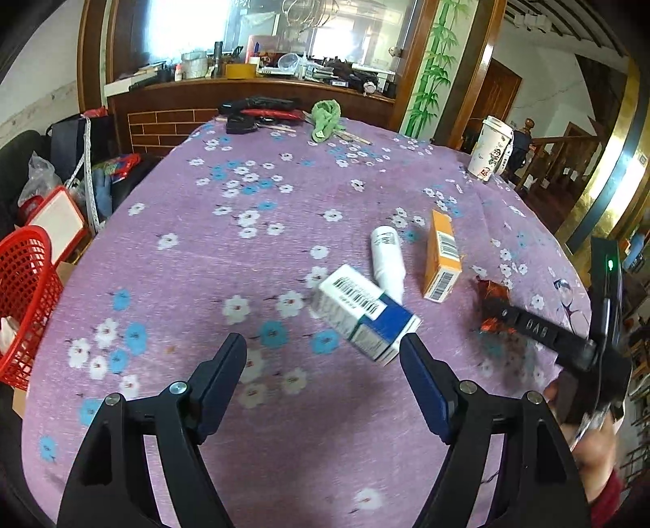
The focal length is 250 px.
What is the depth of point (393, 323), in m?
0.170
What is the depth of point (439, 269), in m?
0.210
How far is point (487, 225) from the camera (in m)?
0.382
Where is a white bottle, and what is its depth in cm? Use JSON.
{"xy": [388, 260], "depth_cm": 22.7}
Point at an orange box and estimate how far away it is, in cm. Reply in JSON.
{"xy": [443, 256], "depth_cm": 21.6}
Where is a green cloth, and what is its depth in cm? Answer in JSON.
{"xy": [327, 118], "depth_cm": 47.8}
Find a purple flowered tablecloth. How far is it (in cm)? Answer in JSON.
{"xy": [203, 260], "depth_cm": 21.8}
